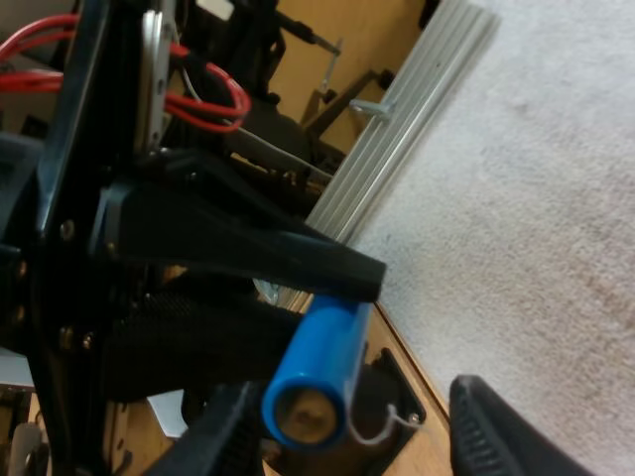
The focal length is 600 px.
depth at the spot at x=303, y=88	89.8 inches
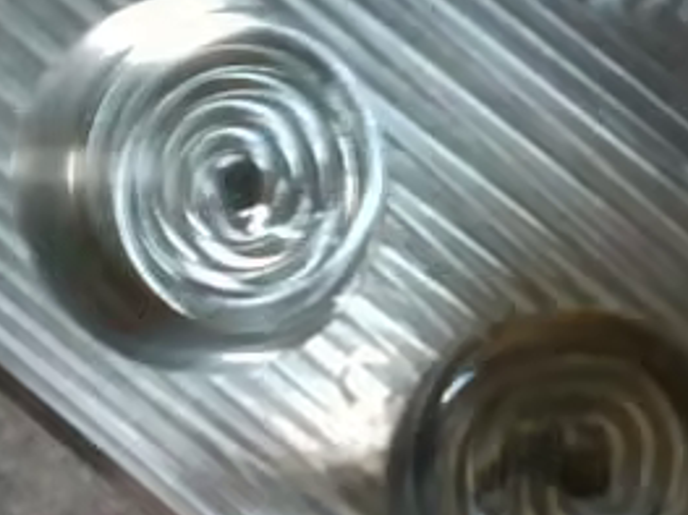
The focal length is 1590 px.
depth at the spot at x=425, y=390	6.8 inches
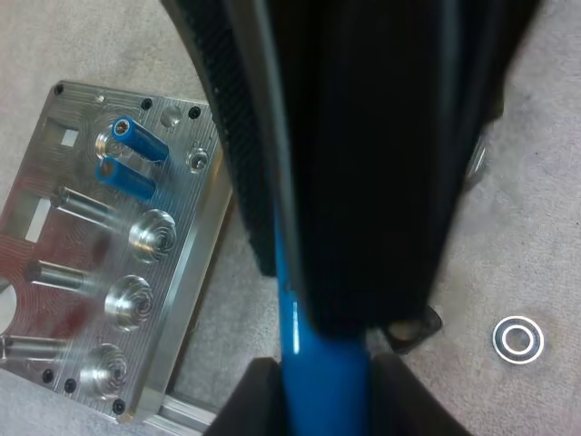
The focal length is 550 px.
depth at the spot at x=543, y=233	14.6 inches
